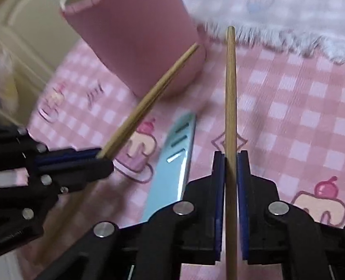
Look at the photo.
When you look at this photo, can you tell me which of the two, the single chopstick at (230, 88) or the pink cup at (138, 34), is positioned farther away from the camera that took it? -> pink cup
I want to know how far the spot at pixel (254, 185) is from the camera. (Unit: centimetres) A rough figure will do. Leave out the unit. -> 10
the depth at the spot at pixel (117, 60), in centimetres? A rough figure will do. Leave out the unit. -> 18
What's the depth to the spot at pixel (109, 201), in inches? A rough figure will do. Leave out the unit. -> 8
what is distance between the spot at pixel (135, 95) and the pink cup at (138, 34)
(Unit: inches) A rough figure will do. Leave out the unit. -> 3
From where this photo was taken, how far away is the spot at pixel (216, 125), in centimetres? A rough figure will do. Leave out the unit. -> 19
